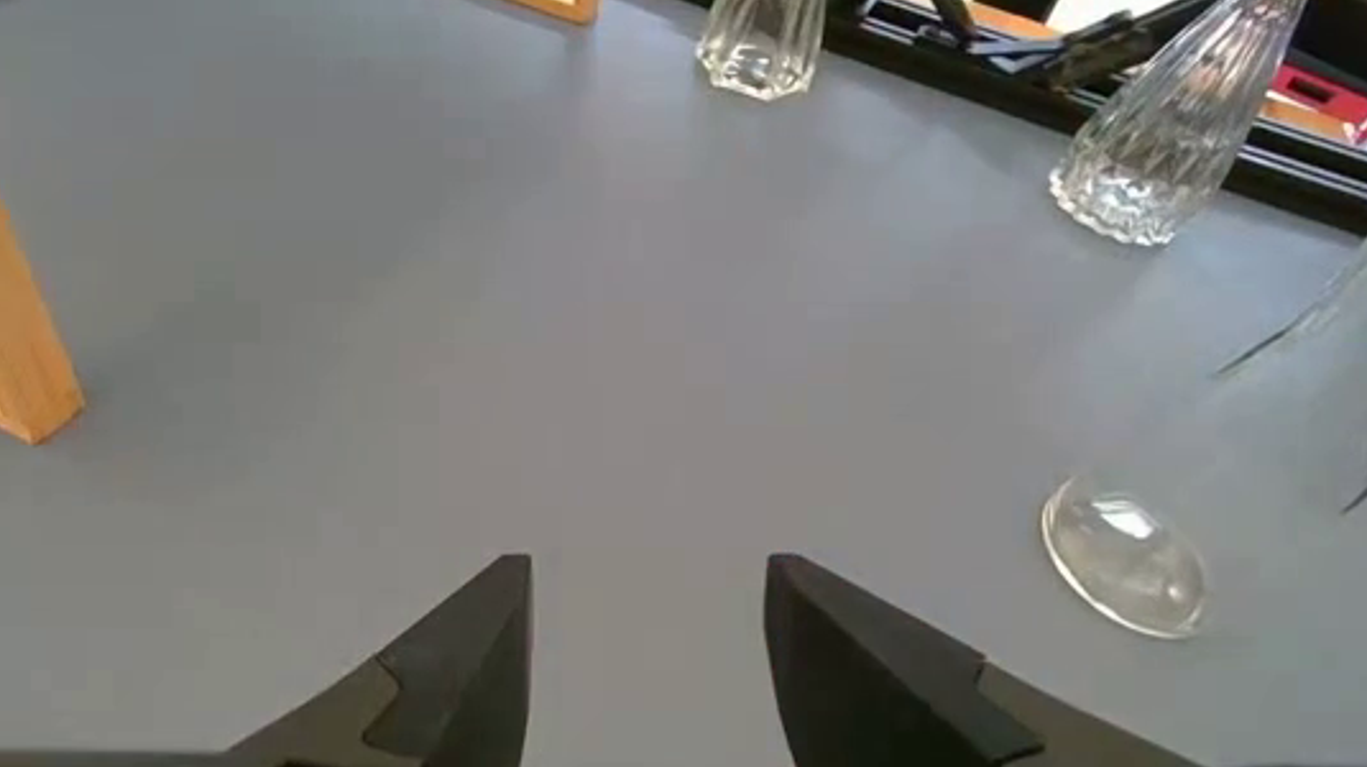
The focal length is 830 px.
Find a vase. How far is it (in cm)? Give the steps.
Position in the image: (1138, 175)
Edge pixels: (1157, 57), (1242, 142)
Apparent size = √((1242 - 1157)² + (142 - 57)²) = 120 px
Actual size ≈ 5.5 cm
Depth = focal length · actual size / apparent size = 830 · 5.5 / 120 = 38.0 cm
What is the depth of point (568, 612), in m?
0.23
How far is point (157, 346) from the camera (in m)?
0.27
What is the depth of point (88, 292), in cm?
27.9
